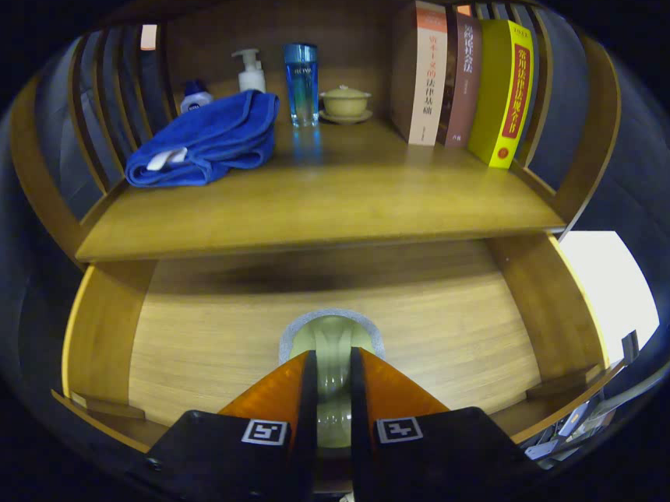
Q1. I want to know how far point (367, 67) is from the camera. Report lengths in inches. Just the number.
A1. 13.3

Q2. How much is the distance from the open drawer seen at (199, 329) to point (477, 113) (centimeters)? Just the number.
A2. 48.0

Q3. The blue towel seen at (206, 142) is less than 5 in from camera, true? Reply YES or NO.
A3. NO.

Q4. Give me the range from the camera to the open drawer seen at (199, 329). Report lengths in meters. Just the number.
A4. 0.254

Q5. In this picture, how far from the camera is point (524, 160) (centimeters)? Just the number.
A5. 24.1

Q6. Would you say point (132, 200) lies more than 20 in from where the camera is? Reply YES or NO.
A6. NO.

